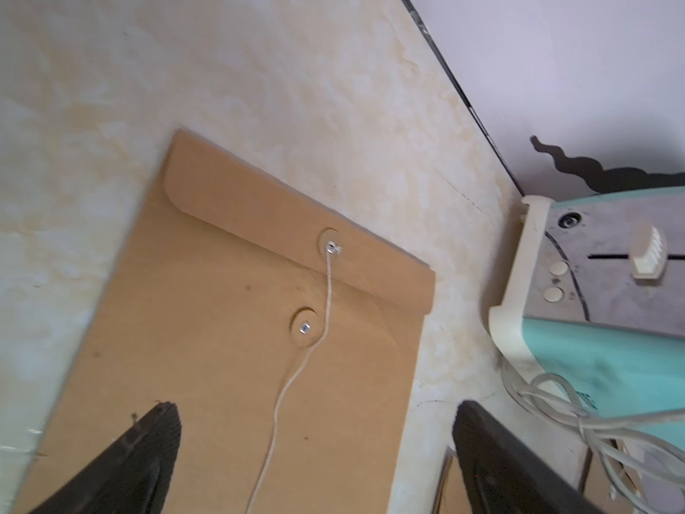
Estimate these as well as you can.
Tell me if pixel (359, 404) is nearer to the camera than 0.12 m. no
Tell me if pixel (198, 505) is nearer to the camera than 0.07 m. no
Tell me if pixel (620, 315) is nearer to the camera than 0.4 m. yes
